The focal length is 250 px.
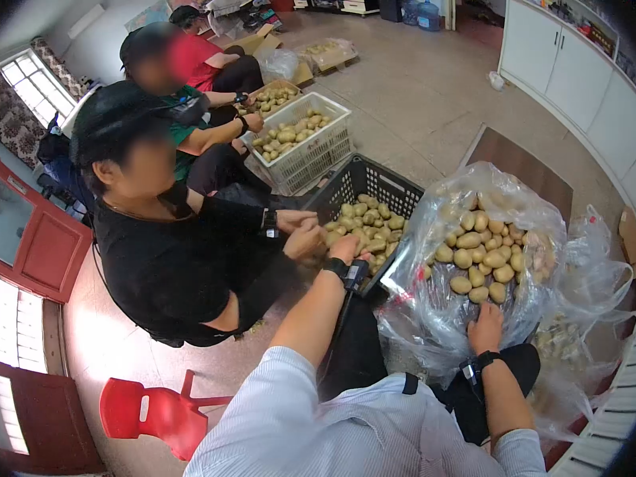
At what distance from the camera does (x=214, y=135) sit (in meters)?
0.821

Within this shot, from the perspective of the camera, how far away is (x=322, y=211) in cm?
97.1

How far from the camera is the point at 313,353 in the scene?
1.194ft

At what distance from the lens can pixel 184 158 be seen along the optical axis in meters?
0.932

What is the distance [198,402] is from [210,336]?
1.037 feet

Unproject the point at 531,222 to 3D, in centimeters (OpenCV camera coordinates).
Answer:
(64.6, -5.1, 52.8)

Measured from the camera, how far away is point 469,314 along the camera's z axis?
1.934ft

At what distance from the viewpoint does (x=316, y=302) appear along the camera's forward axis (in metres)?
0.402

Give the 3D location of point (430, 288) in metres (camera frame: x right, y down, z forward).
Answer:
(0.325, 0.142, 0.642)

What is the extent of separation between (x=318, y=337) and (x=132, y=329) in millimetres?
1426

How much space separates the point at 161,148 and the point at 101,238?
22.8 cm

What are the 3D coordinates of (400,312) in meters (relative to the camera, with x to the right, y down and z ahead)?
(0.248, 0.220, 0.680)

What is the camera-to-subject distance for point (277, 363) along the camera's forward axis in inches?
12.56

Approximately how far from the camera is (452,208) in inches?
23.46

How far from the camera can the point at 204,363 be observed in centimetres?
95.2

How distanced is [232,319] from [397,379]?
402mm

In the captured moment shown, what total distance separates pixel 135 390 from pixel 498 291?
4.183 feet
